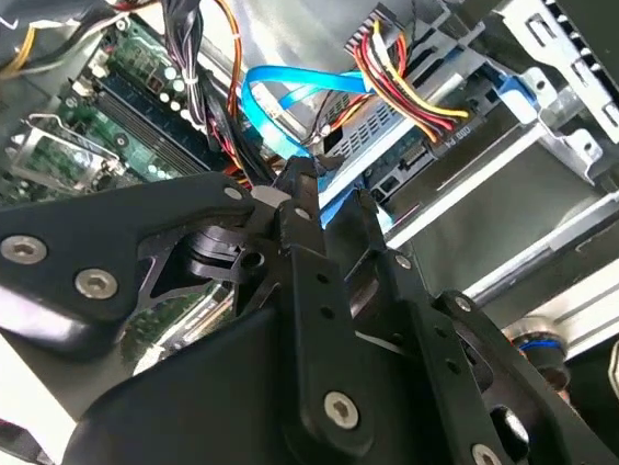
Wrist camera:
| point 170,274/point 442,109 closer to camera | point 170,274 |
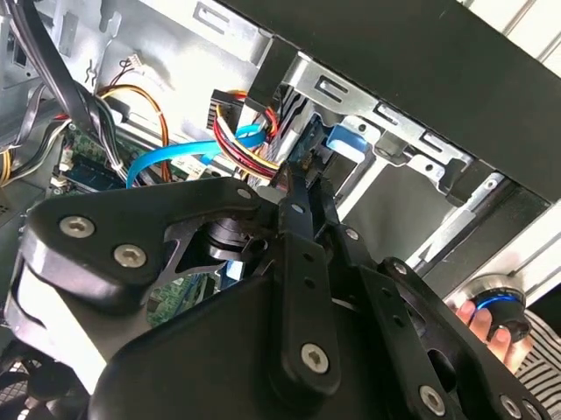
| point 347,377/point 404,66 closer to camera | point 347,377 |
